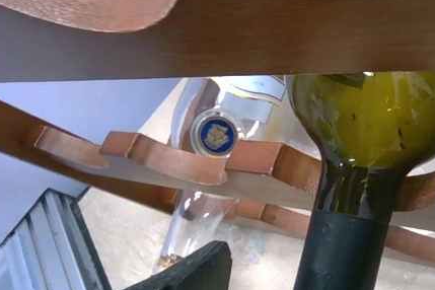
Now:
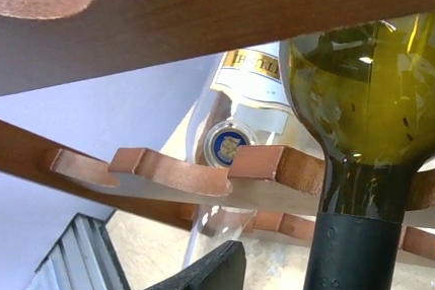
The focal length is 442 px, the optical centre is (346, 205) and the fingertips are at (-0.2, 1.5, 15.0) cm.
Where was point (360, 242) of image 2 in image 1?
[352, 238]
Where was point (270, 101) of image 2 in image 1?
[258, 92]
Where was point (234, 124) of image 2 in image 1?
[222, 112]
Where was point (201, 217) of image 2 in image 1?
[183, 202]
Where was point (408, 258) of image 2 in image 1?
[386, 252]
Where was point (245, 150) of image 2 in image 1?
[243, 144]
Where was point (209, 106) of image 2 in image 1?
[196, 93]
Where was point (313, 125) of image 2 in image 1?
[311, 125]
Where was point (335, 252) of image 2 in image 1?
[328, 247]
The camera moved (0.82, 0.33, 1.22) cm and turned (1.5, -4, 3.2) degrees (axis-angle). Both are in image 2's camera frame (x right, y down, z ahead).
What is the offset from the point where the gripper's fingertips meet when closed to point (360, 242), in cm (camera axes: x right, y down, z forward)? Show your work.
Match in image 1: (352, 238)
Lens distortion: small
With the camera's turn undone = (352, 238) rotated by (-1.5, 4, -3.2) degrees = (385, 249)
Disparity in x = 385 - 360 = 25 px
Pixels from centre = 385 - 346 = 39 px
Depth = (focal length * move right - pixels from centre * move ahead) / disparity = (442 * 0.82 - 39 * 1.22) / 25 = (362.44 - 47.58) / 25 = 314.86 / 25 = 12.6 cm
Right of the camera = (x - centre x) * depth / focal length = (360 - 346) * 12.6 / 442 = 0.4 cm
Down from the camera = (y - centre y) * depth / focal length = (242 - 205) * 12.6 / 442 = 1.1 cm
From the fingertips = (right, down, depth) - fingertips = (0.4, 1.1, 12.6) - (-0.2, 1.5, 15.0) = (0.6, -0.4, -2.4) cm
Between the fingers? no
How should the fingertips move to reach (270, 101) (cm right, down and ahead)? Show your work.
Match in image 1: (258, 92)
Lens distortion: small
With the camera's turn undone = (258, 92) rotated by (-1.5, 4, -3.2) degrees = (284, 110)
Disparity in x = 284 - 270 = 14 px
Pixels from centre = 284 - 346 = -62 px
Depth = (focal length * move right - pixels from centre * move ahead) / disparity = (442 * 0.82 - (-62) * 1.22) / 14 = (362.44 - (-75.64)) / 14 = 438.08 / 14 = 31.3 cm
Right of the camera = (x - centre x) * depth / focal length = (270 - 346) * 31.3 / 442 = -5.4 cm
Down from the camera = (y - centre y) * depth / focal length = (101 - 205) * 31.3 / 442 = -7.4 cm
From the fingertips = (right, down, depth) - fingertips = (-5.4, -7.4, 31.3) - (-0.2, 1.5, 15.0) = (-5.2, -8.9, 16.3) cm
Between the fingers? no
